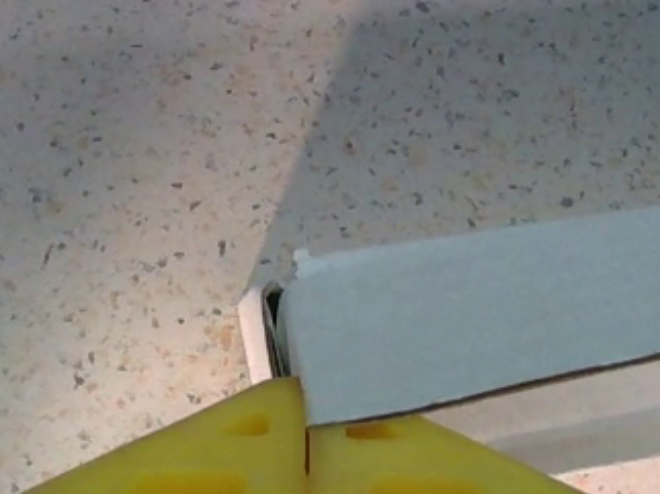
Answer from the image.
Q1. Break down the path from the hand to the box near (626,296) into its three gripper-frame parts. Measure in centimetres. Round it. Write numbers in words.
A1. right by four centimetres, up by one centimetre, forward by two centimetres

